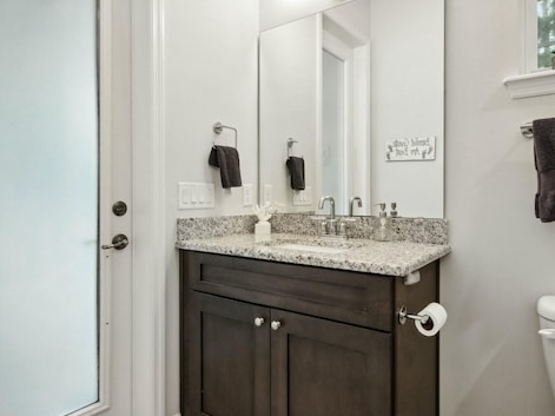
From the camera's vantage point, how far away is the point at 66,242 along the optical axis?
1466mm

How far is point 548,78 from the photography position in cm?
125

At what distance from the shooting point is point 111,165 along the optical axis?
158 centimetres

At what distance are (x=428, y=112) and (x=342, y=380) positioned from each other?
1.11 m

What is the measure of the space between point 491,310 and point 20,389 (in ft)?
5.84

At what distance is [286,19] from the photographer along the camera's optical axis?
6.63ft

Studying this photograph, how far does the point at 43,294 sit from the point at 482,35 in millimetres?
1953

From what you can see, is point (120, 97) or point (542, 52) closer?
point (542, 52)

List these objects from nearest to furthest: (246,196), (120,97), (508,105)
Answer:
(508,105)
(120,97)
(246,196)

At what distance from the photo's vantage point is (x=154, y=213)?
159cm

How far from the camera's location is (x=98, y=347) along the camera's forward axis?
158 cm

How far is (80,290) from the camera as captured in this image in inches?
59.7

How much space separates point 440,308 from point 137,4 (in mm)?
1705

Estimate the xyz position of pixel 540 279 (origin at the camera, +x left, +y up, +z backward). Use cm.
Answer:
(-97, -26, -131)

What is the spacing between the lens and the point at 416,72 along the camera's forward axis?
5.12 ft

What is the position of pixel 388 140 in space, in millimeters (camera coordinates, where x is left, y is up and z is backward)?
(-505, 306, -1644)

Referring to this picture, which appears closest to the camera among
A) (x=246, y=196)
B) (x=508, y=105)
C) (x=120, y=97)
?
(x=508, y=105)

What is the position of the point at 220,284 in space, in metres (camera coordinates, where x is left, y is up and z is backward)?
(0.23, -0.32, -1.54)

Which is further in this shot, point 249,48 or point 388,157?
point 249,48

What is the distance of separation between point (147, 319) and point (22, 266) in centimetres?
51

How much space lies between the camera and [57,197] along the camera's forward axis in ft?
4.71

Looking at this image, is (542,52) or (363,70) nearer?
(542,52)

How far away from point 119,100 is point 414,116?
127 centimetres
